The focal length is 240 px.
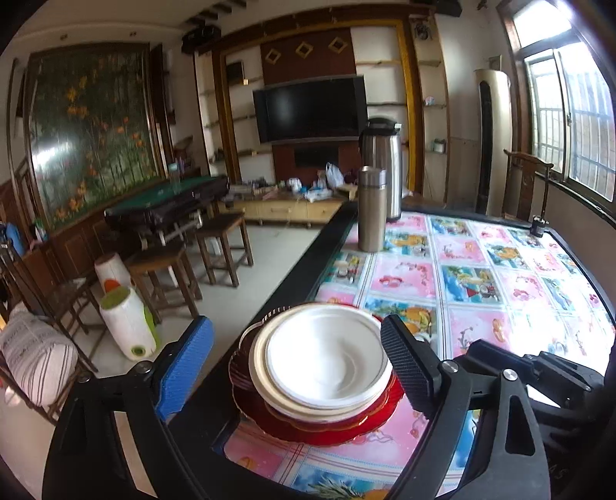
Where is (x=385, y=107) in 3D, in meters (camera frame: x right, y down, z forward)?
(0.902, -1.455, 1.945)

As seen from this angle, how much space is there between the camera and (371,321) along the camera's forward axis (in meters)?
0.245

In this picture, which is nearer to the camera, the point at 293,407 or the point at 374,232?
the point at 293,407

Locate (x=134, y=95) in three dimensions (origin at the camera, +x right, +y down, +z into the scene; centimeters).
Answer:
(-207.5, -202.0, 201.0)

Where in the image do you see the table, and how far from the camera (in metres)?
(481, 277), 0.375 metres

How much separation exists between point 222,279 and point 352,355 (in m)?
1.662

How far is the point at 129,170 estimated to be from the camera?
2304 mm

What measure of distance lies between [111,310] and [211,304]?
0.706 m

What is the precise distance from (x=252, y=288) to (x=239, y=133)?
80.64 inches

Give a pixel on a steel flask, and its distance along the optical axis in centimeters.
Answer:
(372, 210), 47.1 centimeters

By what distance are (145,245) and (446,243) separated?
2201 millimetres

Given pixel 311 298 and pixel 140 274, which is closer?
pixel 311 298

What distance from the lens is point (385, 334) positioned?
0.355 ft

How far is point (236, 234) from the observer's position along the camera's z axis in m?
2.412

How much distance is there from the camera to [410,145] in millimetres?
1990

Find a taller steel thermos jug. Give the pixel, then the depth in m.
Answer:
[380,174], 0.440 m

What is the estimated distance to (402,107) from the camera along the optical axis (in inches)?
73.81

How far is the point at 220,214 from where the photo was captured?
1778 millimetres

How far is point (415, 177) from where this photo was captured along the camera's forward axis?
2.113m

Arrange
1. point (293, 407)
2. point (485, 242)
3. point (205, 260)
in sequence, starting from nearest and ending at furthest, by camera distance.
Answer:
point (293, 407)
point (485, 242)
point (205, 260)
